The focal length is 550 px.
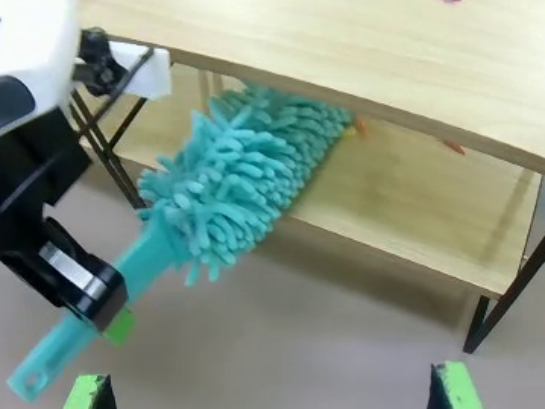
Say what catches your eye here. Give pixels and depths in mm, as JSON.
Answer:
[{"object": "teal duster", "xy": [228, 184], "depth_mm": 372}]

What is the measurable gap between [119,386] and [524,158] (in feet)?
1.600

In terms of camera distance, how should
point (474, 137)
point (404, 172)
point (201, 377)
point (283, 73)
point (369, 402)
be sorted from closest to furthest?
point (474, 137)
point (283, 73)
point (404, 172)
point (369, 402)
point (201, 377)

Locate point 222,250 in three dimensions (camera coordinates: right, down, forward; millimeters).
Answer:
(-34, 31, 372)

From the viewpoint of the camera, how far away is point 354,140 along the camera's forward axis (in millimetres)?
507

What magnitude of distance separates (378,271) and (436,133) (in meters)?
0.332

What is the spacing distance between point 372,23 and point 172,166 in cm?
16.7

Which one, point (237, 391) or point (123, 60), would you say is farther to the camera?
point (237, 391)

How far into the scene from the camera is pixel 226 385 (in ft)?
1.855

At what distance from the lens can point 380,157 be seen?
1.620 ft

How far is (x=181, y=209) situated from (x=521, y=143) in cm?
21.5

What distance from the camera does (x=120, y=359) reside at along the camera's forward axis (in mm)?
593

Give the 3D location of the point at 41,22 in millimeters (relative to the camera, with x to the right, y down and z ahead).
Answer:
(-87, -70, 189)

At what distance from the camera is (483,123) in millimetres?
287

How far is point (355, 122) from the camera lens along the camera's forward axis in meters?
0.517

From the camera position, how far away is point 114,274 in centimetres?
25.6

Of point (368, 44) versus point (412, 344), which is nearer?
point (368, 44)

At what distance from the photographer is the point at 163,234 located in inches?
14.21
